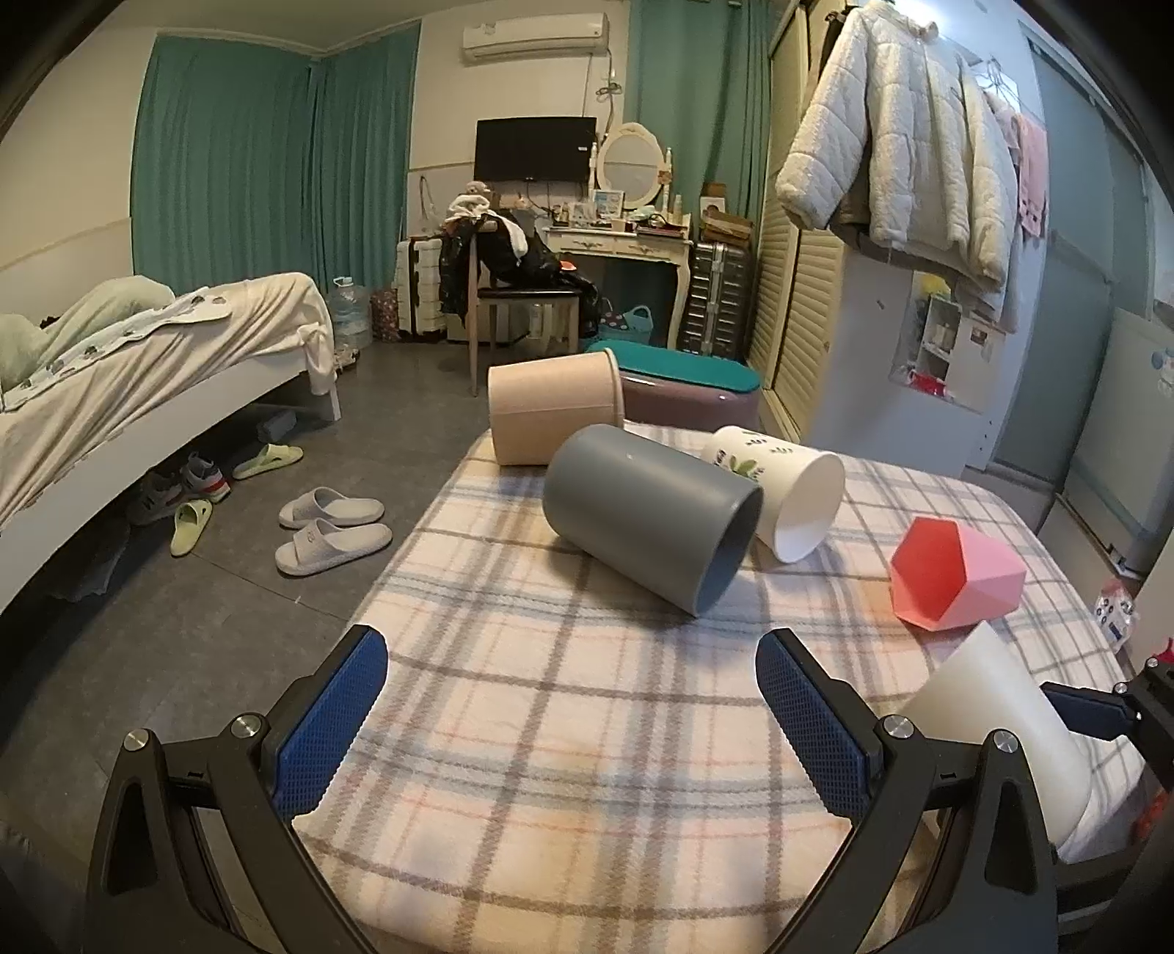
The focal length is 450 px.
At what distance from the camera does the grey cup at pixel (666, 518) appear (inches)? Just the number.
7.7
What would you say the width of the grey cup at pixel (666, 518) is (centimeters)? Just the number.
6.5
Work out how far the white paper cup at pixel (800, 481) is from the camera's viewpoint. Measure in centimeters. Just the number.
22.7
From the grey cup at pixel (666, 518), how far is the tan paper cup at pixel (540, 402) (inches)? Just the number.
5.3
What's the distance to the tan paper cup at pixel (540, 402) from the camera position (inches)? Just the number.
11.5
